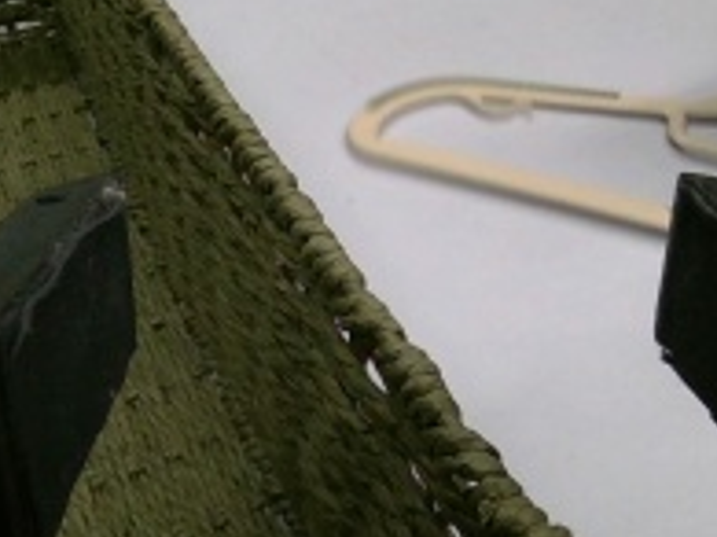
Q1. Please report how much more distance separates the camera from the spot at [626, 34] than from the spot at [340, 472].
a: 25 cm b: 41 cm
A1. a

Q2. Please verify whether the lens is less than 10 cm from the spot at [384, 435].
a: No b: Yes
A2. a

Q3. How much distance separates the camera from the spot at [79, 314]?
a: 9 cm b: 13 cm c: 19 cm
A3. a

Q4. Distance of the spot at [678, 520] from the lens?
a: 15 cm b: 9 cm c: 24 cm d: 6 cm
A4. c

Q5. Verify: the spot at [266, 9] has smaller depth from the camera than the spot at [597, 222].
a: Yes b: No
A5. b

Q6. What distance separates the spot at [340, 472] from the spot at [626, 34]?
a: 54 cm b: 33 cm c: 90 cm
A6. b

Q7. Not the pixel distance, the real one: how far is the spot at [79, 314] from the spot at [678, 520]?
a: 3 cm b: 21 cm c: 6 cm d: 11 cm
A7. b

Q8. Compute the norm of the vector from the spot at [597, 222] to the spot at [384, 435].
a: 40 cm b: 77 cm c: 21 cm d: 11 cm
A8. c

